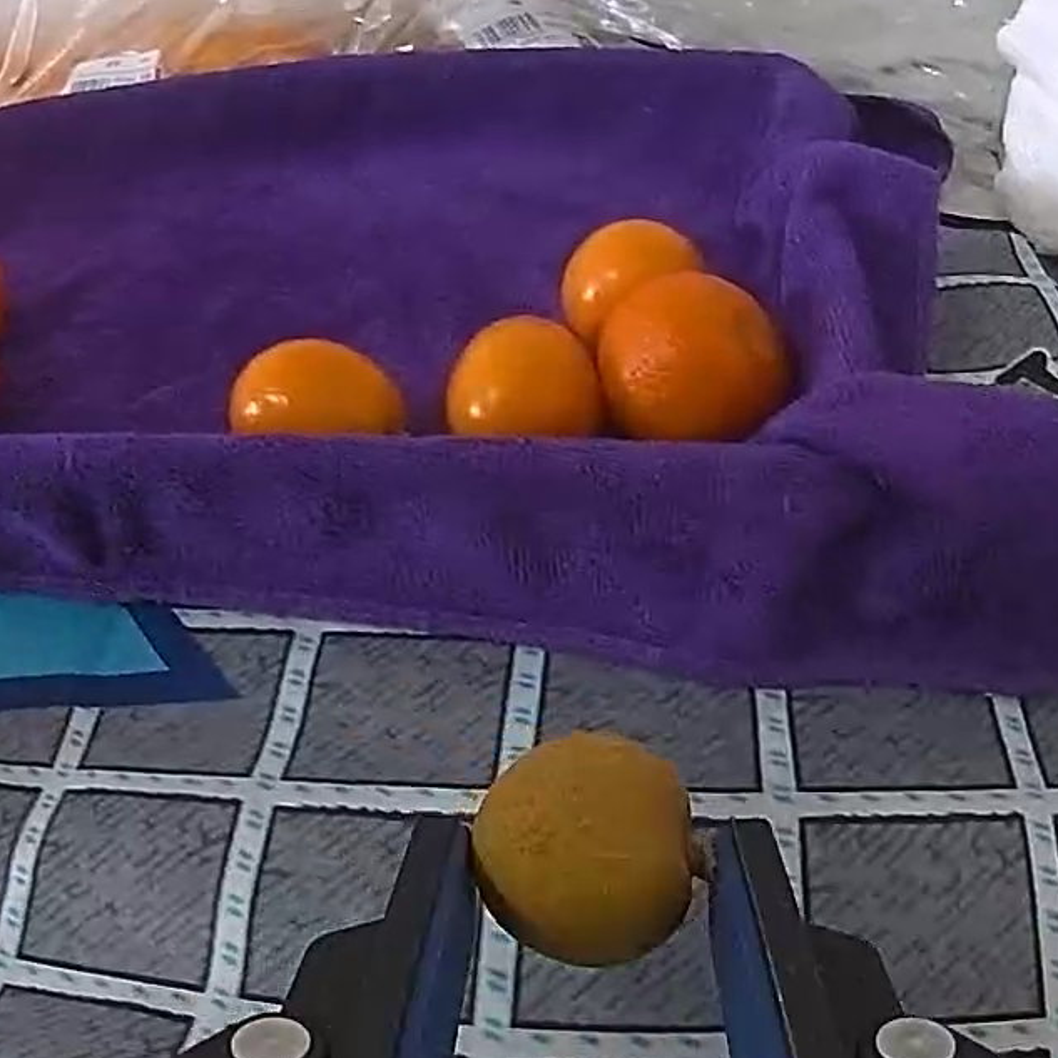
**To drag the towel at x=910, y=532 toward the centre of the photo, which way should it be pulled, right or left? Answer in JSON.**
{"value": "left"}

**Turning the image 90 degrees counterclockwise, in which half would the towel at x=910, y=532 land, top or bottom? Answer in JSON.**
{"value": "top"}

